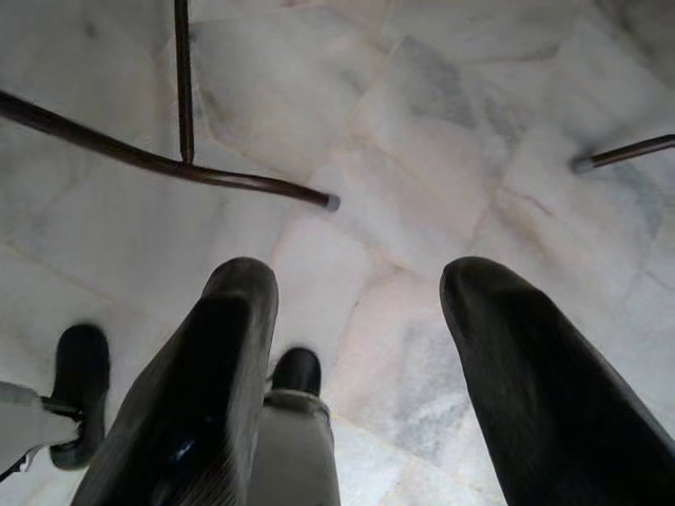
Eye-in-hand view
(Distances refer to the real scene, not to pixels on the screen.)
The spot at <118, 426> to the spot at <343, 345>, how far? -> 23.5 inches
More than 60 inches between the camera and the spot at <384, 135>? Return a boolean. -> false
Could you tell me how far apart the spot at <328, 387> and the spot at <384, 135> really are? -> 16.0 inches
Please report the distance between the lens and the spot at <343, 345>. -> 25.3 inches
